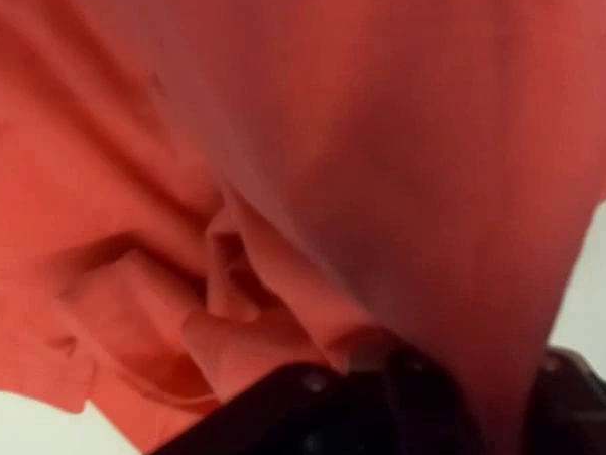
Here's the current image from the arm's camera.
**Find the distance between the spot at (337, 133) and the camera. Report lengths in cm. Number only.**
14.2

**Give me the direct distance from the spot at (117, 182) to the spot at (337, 119). Report lengths in cm. Number only.**
14.2

**What's the camera's distance to the spot at (257, 91) (cm)? Number only.**
14.3

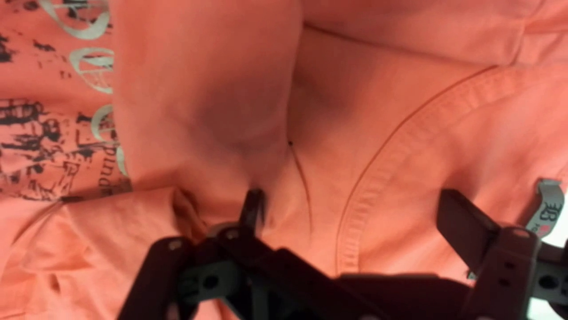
**Find the distance between the spot at (528, 186) and the camera. Report lengths in cm. Number only.**
15.1

**Give me the direct distance from the spot at (528, 186) to the spot at (29, 166). Report lengths in cm. Number only.**
23.6

**What's the camera's distance to the spot at (347, 215) (cm)? Number only.**
17.0

